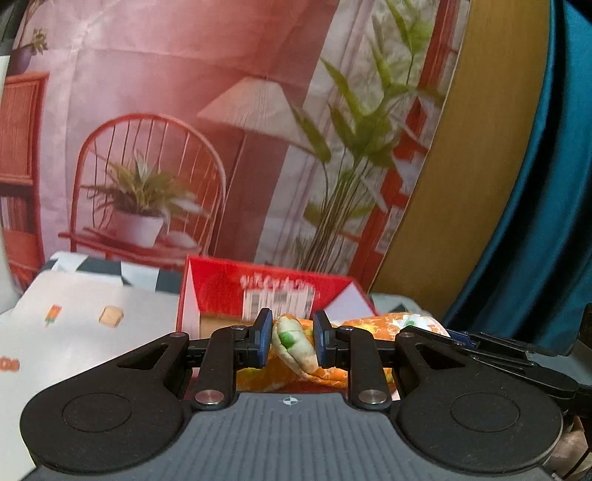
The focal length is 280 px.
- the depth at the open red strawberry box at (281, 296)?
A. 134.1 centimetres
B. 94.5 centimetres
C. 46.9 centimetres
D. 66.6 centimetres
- C
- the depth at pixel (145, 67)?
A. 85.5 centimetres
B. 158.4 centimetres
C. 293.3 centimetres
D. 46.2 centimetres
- D
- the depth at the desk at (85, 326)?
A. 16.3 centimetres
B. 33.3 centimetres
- B
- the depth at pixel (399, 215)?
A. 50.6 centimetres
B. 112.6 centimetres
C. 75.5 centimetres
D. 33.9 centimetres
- C
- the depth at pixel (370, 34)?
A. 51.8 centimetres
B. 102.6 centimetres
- A
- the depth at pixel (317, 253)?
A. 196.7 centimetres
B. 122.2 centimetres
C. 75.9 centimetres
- C
